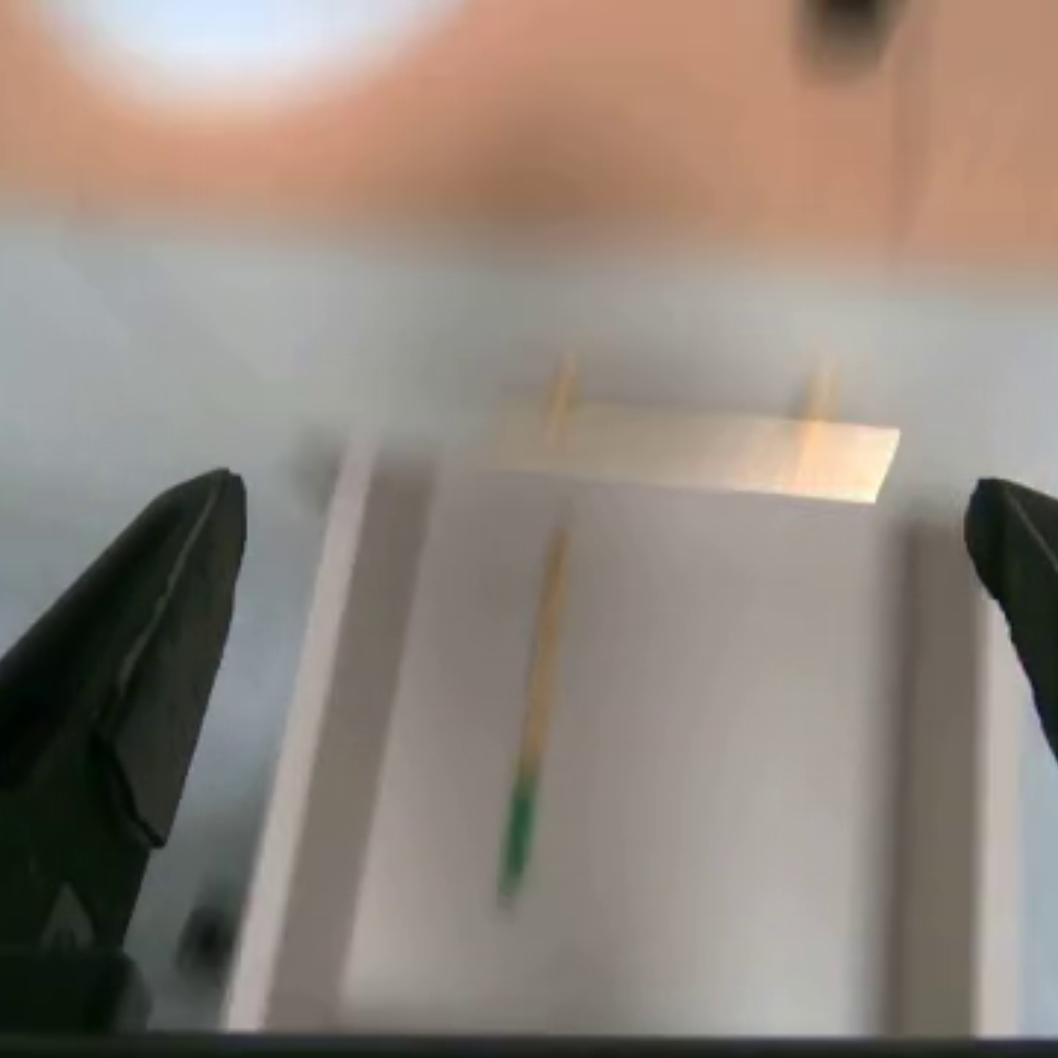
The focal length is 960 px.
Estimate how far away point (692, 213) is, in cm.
24.0
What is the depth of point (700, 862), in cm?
57.6
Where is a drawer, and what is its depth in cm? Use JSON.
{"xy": [765, 894], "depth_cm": 56.7}
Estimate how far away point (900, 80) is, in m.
0.24
